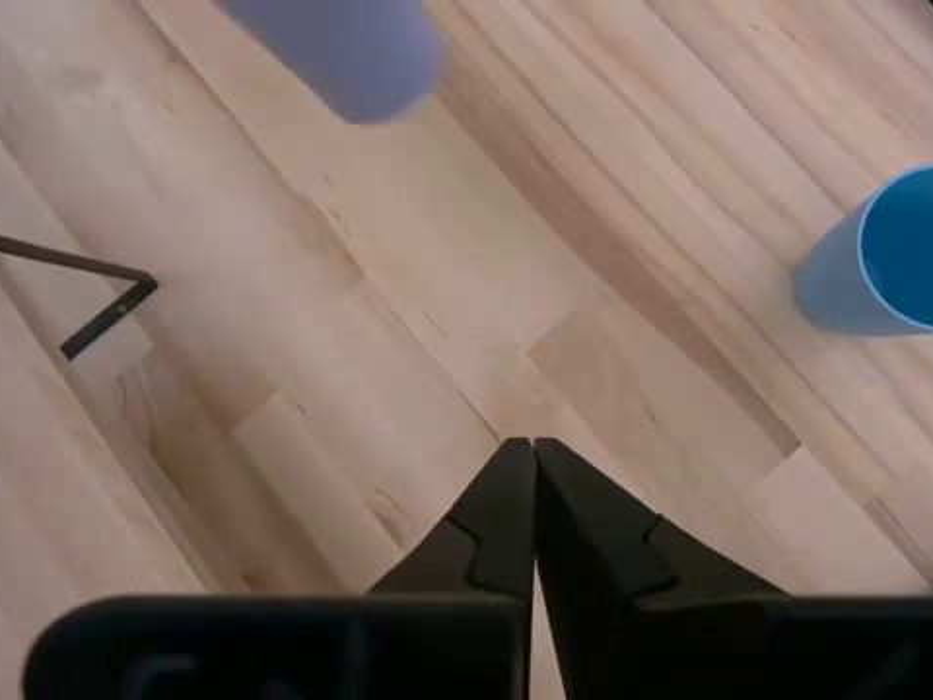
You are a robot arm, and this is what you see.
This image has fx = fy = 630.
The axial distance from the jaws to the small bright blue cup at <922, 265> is 0.25 metres.
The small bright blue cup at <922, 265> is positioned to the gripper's right.
